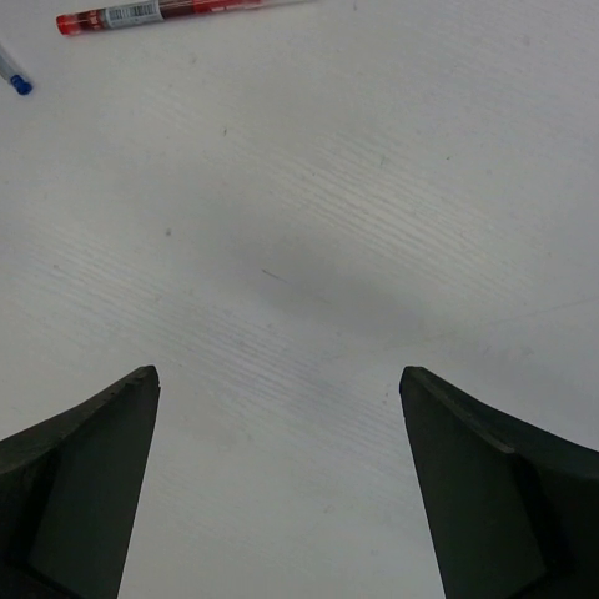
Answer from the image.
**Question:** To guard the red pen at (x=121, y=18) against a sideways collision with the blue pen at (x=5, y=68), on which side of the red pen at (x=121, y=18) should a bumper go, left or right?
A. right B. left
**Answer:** B

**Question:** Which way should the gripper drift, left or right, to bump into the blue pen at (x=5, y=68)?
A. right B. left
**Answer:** B

